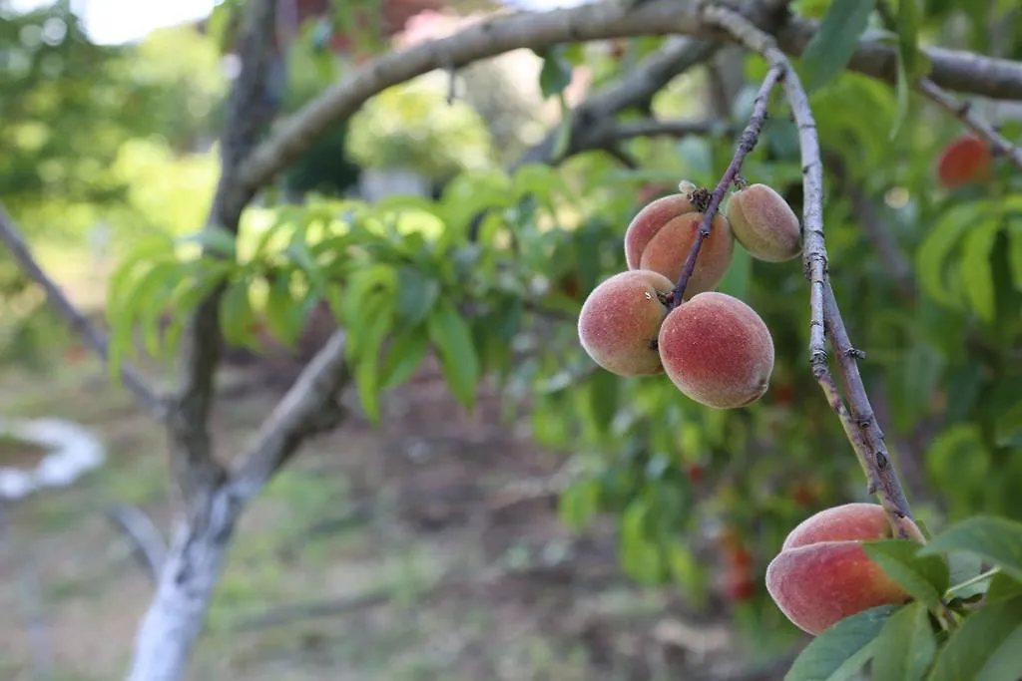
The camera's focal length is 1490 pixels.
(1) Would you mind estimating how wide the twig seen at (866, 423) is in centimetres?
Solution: 0.7 cm.
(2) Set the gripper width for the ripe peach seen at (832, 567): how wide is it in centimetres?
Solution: 6.5 cm.
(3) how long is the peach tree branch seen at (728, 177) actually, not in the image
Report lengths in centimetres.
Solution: 12.5 cm.
